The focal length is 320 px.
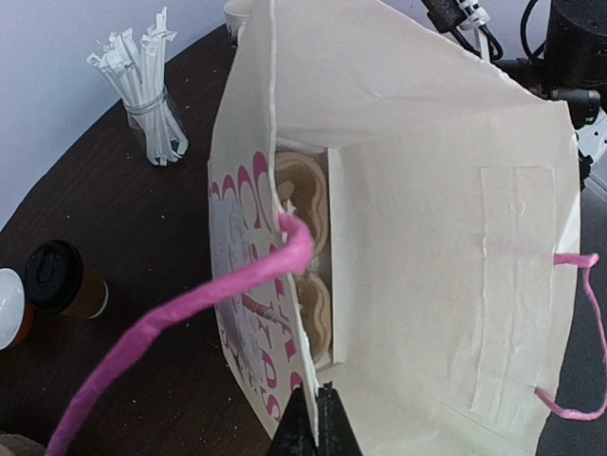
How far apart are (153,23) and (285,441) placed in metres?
0.716

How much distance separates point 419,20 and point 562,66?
47.9 cm

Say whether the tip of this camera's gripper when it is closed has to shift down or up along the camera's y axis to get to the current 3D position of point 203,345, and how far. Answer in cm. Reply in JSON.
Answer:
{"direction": "down", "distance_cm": 7.6}

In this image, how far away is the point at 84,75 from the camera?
16.88 inches

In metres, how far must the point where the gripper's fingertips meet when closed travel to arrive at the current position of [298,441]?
0.032

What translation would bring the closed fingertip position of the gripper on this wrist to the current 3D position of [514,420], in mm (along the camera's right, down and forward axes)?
(128, 64, 59)

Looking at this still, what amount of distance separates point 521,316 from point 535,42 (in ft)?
1.880

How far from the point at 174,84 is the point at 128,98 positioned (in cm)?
26.2

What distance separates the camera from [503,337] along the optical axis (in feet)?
0.540

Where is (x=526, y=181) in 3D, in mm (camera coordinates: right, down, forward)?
(123, -32, 154)

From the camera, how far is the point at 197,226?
41.6 cm

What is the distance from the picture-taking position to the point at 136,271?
1.255ft

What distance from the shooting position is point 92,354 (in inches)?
12.96

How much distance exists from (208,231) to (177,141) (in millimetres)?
161

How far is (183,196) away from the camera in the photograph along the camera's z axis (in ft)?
1.425

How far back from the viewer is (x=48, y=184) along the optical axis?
0.431 m

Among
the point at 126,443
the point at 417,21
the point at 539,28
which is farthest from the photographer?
the point at 417,21

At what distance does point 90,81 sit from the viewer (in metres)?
0.446

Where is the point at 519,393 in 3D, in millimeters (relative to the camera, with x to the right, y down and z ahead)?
(128, 97, 153)

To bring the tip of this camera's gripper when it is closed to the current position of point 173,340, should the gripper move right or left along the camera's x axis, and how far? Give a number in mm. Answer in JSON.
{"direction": "left", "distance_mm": 171}

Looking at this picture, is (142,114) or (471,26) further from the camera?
(142,114)

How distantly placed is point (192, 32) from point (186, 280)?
0.576 metres

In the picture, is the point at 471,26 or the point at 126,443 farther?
the point at 126,443

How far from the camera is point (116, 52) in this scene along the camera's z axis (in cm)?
25.1

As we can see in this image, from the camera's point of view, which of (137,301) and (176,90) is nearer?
(137,301)

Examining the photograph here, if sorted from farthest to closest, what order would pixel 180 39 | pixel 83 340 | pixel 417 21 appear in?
1. pixel 180 39
2. pixel 417 21
3. pixel 83 340

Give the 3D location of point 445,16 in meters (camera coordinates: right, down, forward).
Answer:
(0.102, -0.169, 0.190)
